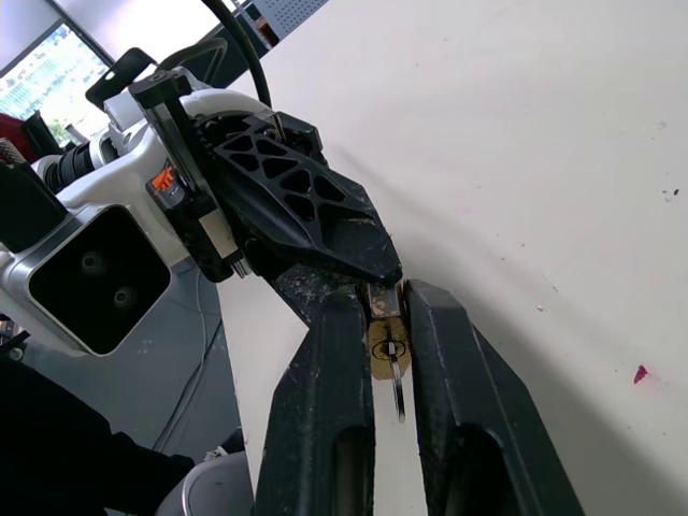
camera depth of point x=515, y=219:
21.2cm
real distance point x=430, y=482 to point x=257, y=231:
7.3cm
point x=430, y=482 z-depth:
6.5cm
